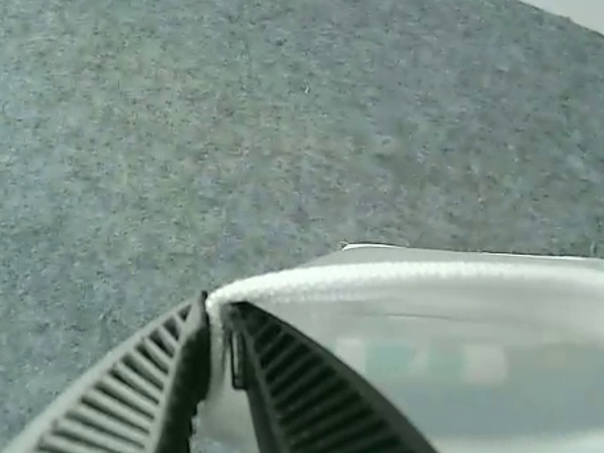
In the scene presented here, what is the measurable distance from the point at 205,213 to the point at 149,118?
0.07 m

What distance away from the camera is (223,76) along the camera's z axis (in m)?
0.37

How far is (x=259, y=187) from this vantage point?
1.106 ft

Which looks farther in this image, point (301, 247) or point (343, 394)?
point (301, 247)

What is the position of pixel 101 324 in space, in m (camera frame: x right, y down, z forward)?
(-0.100, 0.049, 0.292)

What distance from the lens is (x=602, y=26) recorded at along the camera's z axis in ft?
1.41

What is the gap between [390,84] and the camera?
1.251 feet

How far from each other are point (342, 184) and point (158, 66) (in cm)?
13.7

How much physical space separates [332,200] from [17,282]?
6.83 inches

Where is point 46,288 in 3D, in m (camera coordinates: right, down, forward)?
(-0.130, 0.031, 0.298)

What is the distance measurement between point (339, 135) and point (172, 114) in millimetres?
101

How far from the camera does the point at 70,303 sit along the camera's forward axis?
11.63 inches

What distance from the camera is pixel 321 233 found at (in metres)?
0.33

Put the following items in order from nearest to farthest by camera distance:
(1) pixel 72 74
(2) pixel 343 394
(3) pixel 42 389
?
(2) pixel 343 394, (3) pixel 42 389, (1) pixel 72 74

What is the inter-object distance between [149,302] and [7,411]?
0.08 meters

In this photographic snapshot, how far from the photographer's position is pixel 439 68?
392mm

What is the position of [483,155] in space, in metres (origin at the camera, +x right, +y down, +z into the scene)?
(0.111, -0.043, 0.367)

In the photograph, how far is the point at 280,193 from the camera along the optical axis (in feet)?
1.11

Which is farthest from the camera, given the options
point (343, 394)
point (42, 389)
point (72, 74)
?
point (72, 74)

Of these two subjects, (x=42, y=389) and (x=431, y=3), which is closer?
(x=42, y=389)

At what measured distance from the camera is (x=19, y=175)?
0.33m

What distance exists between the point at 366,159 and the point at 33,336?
0.21 metres

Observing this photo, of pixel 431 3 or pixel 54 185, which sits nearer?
pixel 54 185
